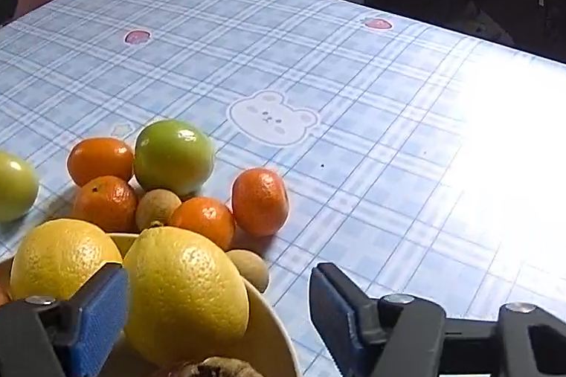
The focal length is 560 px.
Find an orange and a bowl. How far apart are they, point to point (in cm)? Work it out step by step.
Orange: pixel (258, 192), depth ≈ 29.9 cm
Bowl: pixel (266, 349), depth ≈ 22.8 cm
Gap across the image ≈ 6.2 cm
Depth gap = 29.9 - 22.8 = 7.1 cm
Straight-line distance = √(gap across the image² + depth gap²) = √(6.2² + 7.1²) = 9.4 cm
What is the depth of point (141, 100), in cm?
44.3
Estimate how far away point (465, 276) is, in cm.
26.6
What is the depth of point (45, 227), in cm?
25.9
